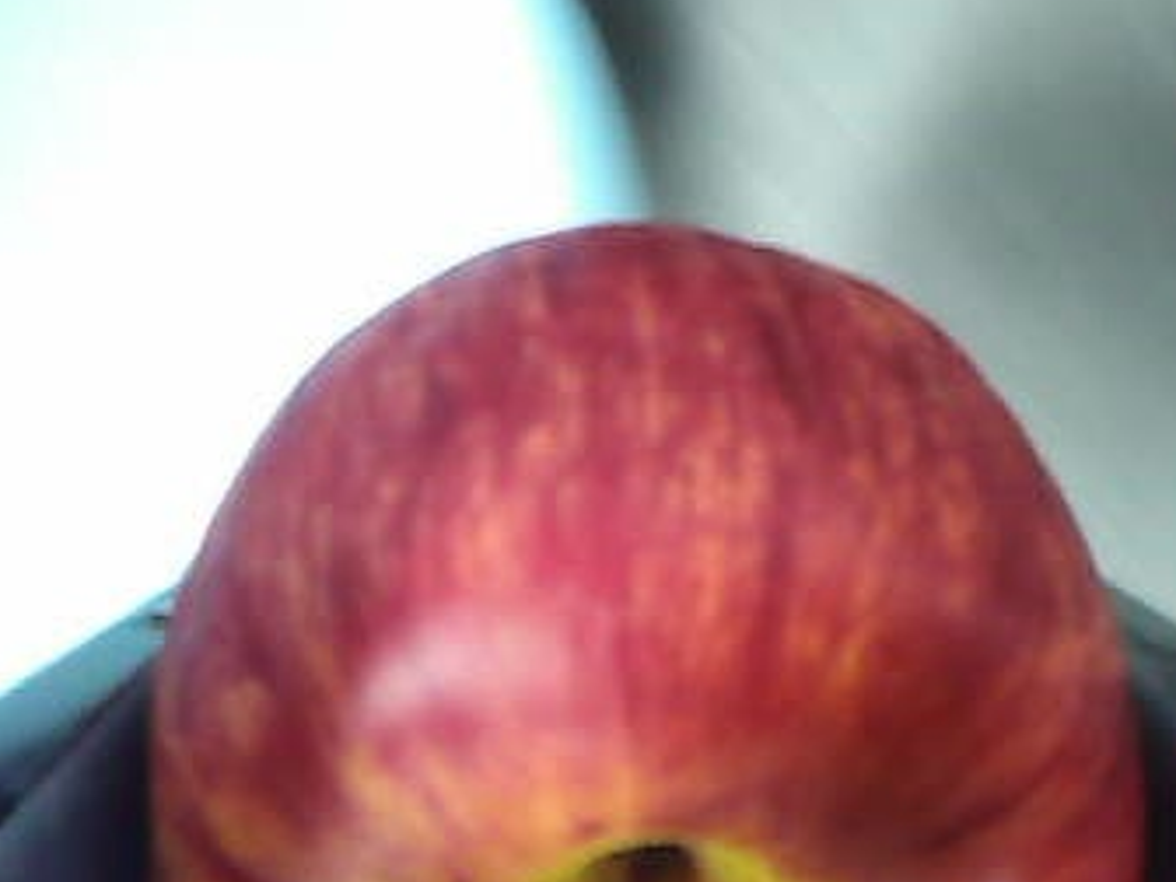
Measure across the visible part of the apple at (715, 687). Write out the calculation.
Real span: about 5.8 cm
Edge pixels: (155, 687), (1121, 687)
Span in the image = 1121 - 155 = 966 px
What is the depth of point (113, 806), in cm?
10.3
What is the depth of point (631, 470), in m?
0.086
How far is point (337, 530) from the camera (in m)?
0.089
